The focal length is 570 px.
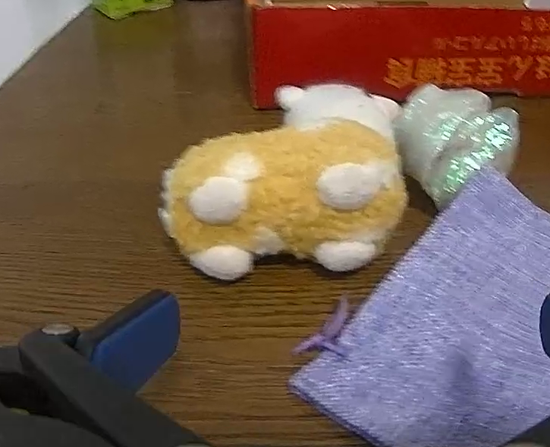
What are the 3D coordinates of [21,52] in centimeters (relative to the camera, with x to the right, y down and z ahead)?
(-38.7, -24.0, 76.2)

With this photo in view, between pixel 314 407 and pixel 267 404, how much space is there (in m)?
0.02

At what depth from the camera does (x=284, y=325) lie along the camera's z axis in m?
0.23

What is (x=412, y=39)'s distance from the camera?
34.0cm

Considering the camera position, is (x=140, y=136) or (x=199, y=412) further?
(x=140, y=136)

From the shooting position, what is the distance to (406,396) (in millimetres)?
187

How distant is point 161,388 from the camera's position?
0.20 meters

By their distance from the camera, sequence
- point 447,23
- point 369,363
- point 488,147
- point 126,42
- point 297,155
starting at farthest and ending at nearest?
point 126,42 → point 447,23 → point 488,147 → point 297,155 → point 369,363

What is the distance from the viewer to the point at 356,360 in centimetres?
20.1

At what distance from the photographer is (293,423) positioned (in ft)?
0.62

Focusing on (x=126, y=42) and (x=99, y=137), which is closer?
(x=99, y=137)

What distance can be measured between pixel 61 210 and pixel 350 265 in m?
0.16

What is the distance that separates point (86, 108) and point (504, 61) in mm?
298

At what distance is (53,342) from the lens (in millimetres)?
96

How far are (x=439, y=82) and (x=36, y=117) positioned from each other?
0.942 feet

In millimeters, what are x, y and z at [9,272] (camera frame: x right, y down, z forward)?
(-130, 26, 254)

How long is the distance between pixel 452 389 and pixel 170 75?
327mm

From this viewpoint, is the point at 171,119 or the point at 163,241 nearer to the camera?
the point at 163,241

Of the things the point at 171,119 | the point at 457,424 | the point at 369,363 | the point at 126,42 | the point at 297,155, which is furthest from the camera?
the point at 126,42

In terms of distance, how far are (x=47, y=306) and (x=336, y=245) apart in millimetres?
130

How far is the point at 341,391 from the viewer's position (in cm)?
19.2

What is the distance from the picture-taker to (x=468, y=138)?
24.8cm

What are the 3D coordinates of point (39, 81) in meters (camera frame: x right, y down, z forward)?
(-0.200, -0.111, 0.434)
